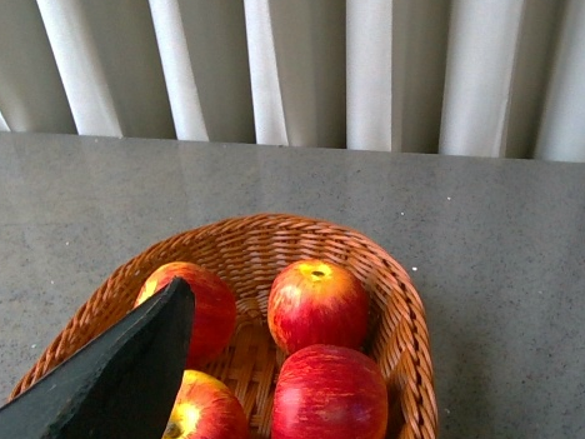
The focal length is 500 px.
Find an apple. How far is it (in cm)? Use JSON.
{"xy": [330, 393], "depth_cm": 25.8}
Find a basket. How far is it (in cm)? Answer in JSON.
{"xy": [248, 249], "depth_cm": 43.1}
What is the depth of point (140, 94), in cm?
74.0
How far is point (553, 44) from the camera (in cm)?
63.4
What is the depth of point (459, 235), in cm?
53.2
